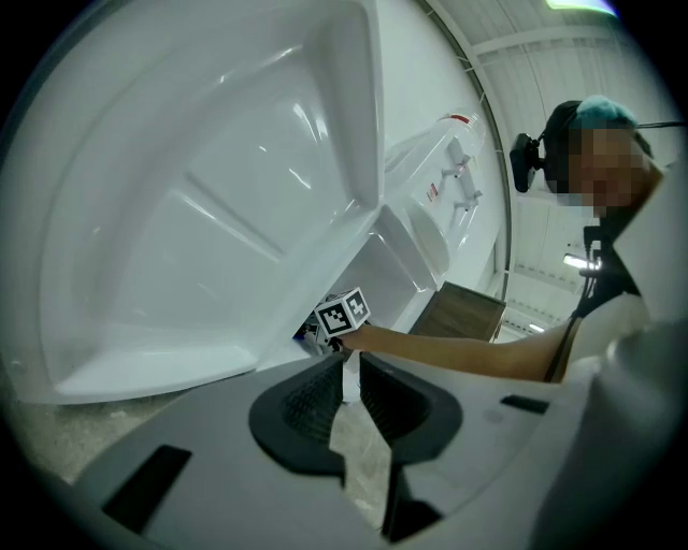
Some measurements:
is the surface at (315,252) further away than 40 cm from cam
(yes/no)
no
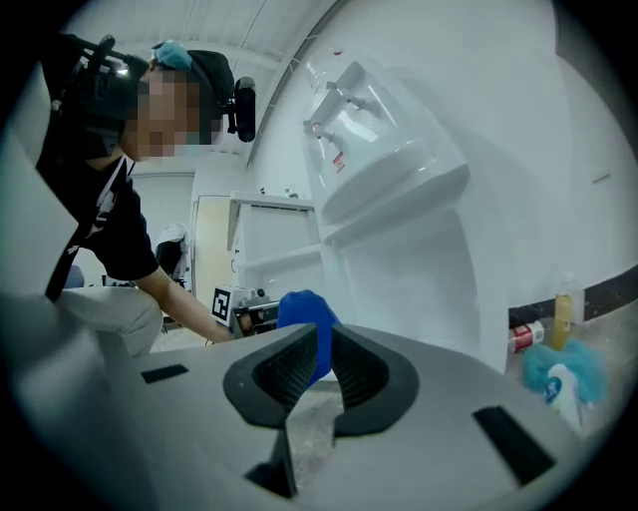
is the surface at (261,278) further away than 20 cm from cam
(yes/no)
yes
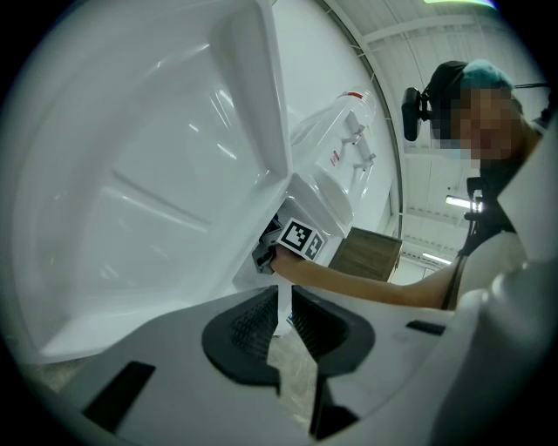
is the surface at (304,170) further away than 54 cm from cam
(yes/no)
no
